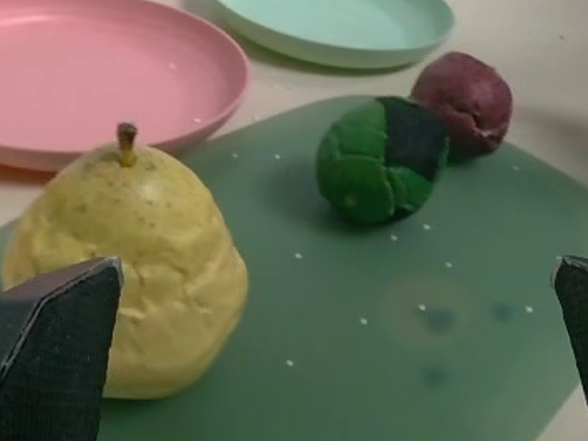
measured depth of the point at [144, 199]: 18 cm
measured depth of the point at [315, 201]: 32 cm
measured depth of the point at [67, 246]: 18 cm
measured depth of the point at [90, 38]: 42 cm
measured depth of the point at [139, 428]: 21 cm
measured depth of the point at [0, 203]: 29 cm
